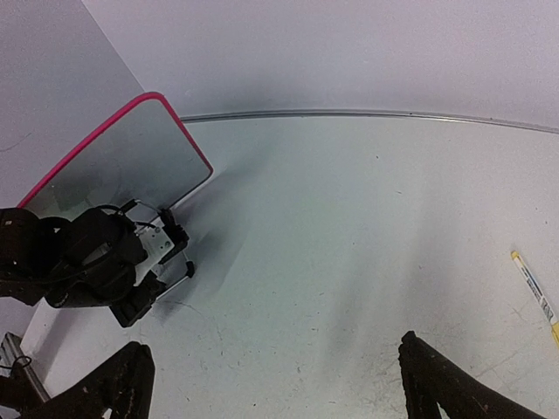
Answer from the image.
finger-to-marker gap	13.2in.
